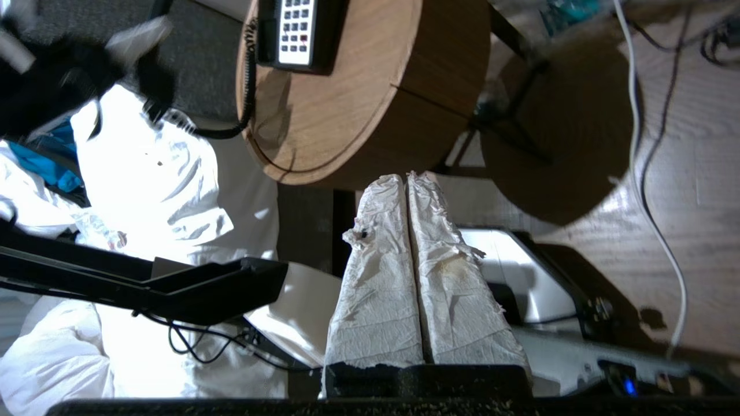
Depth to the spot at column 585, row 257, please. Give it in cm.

78.1

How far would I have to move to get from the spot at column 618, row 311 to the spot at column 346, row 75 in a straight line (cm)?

70.4

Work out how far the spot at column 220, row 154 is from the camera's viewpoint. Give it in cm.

92.2

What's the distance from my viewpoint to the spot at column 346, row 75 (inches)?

17.9

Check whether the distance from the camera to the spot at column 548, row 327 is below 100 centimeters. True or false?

True.

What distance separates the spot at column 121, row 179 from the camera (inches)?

36.6

